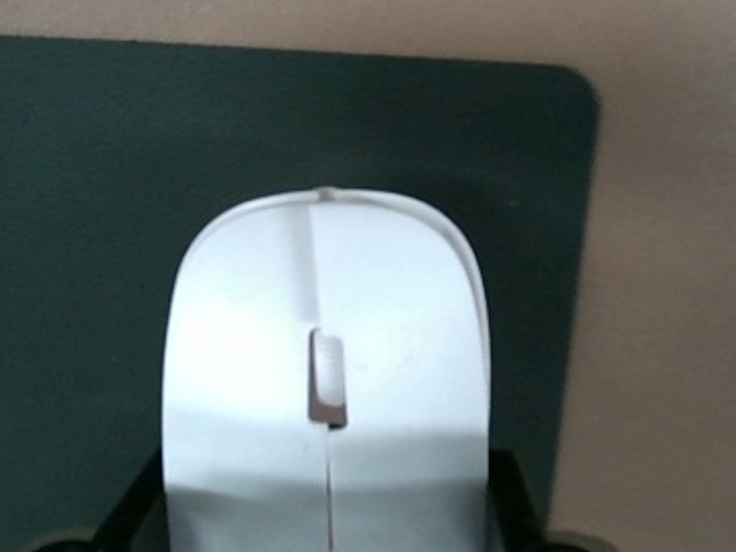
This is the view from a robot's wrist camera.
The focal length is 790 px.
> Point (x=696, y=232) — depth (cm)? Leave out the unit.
18.4
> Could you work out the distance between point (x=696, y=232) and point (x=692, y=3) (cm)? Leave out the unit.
5.3
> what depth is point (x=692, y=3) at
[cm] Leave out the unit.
16.8
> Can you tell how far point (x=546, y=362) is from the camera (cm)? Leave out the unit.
19.4
